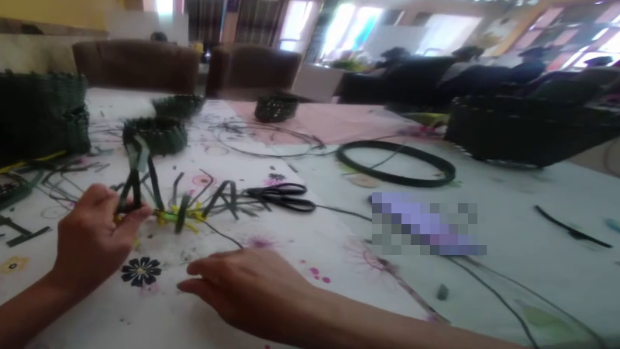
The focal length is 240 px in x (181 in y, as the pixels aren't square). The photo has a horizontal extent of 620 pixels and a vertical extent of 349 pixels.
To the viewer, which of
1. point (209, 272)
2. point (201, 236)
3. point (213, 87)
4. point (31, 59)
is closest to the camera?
point (209, 272)

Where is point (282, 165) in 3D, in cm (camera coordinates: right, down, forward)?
(-6.3, -2.9, 62.3)

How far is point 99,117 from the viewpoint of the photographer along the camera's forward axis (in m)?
0.620

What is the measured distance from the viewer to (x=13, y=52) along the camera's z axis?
0.587 meters

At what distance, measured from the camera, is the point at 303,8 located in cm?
502.7

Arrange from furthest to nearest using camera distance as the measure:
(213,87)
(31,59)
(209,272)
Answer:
(213,87) > (31,59) > (209,272)

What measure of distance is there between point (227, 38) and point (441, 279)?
558.8 centimetres

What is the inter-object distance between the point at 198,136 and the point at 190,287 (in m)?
0.594

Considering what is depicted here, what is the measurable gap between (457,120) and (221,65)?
1.299 meters

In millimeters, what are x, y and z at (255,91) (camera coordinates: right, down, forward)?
(-353, -771, 1710)

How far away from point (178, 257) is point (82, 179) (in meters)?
0.306

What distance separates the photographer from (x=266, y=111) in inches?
36.62

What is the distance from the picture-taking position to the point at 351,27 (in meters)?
5.835

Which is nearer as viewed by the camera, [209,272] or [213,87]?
[209,272]

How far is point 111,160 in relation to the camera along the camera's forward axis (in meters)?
0.440

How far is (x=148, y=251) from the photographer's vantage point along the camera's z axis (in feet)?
0.909

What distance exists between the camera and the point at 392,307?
350 millimetres

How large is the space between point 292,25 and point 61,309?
690.9 cm

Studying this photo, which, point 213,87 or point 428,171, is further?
point 213,87

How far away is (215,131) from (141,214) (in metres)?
0.582

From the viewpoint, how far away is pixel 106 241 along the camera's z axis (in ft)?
0.542

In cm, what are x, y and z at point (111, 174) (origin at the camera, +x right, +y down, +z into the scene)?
(-40.0, -0.2, 40.1)

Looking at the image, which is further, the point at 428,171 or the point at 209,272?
the point at 428,171
